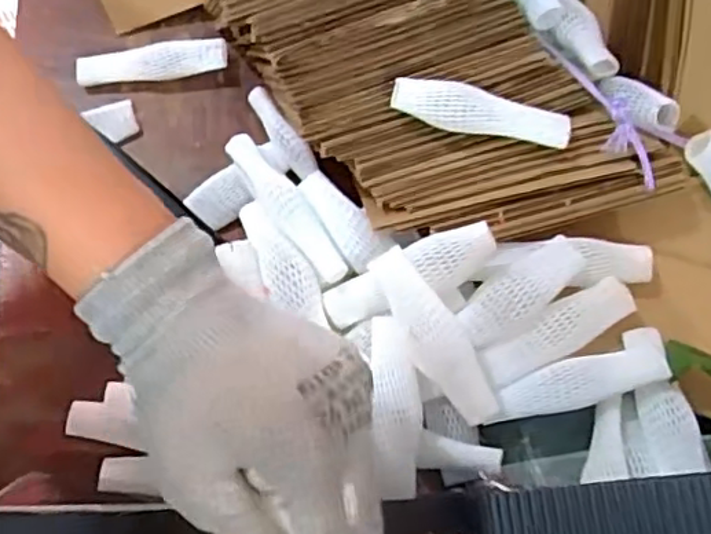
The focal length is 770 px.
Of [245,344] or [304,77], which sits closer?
[245,344]

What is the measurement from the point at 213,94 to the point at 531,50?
19.1cm

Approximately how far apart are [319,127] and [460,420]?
0.17 m

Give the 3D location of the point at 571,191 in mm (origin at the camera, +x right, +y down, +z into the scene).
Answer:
(112, -39, 407)

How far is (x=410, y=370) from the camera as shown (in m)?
0.37

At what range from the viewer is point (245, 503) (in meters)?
0.26

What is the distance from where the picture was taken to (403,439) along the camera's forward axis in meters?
0.37

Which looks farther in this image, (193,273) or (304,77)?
(304,77)

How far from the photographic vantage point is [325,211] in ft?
1.34

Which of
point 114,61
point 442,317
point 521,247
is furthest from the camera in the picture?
point 114,61

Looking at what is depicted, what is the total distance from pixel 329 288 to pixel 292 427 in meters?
0.16

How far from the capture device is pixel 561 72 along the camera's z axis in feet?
1.38

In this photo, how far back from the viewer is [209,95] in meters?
0.47

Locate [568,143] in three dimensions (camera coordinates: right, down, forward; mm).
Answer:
(112, -65, 411)

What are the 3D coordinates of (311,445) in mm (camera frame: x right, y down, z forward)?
(-14, 56, 243)

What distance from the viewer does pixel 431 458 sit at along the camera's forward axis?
1.285ft

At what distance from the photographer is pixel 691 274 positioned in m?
0.43

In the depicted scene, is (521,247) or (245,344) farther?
(521,247)

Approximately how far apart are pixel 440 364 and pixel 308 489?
0.451ft

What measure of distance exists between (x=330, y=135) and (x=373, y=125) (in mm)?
23

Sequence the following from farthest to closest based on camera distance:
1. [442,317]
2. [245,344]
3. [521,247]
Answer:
[521,247] > [442,317] > [245,344]

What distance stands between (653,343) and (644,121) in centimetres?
11.6

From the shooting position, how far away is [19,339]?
0.43m
